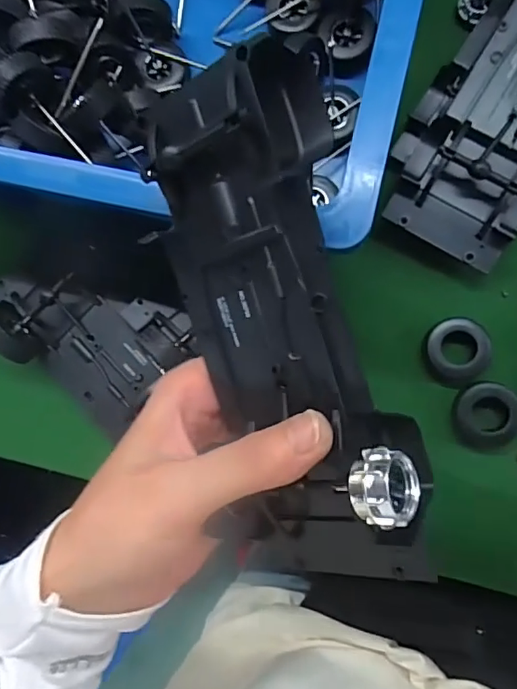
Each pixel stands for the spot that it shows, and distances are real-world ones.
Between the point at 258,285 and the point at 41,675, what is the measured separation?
0.19 m

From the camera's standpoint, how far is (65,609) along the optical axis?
0.644ft

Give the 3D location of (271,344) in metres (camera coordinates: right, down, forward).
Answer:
(0.005, 0.000, 0.194)

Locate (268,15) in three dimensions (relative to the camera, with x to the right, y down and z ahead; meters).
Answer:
(0.006, -0.217, 0.345)

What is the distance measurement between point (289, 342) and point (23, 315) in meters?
0.23

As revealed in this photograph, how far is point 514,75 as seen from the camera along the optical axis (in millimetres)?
299

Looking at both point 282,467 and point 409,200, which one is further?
point 409,200

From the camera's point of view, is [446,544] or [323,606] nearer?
[446,544]

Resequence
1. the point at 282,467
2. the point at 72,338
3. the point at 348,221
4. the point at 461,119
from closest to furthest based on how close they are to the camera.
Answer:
1. the point at 282,467
2. the point at 348,221
3. the point at 461,119
4. the point at 72,338

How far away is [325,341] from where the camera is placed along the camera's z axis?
18.0 cm

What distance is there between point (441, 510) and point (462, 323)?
11.8 centimetres

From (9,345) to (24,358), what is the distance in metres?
0.02

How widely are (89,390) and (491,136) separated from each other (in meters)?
0.29

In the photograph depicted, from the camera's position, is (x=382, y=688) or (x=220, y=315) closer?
(x=220, y=315)

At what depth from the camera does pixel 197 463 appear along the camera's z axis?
0.18 meters

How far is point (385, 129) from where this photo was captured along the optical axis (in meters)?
0.23

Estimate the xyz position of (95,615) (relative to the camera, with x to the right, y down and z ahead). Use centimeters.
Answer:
(-6.3, 10.5, 20.3)

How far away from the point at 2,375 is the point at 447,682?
1.234ft

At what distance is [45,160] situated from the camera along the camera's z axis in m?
0.26

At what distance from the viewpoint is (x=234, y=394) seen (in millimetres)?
210

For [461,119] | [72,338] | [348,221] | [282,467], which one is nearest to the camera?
[282,467]

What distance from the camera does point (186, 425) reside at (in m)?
0.21

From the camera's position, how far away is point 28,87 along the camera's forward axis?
31.3cm
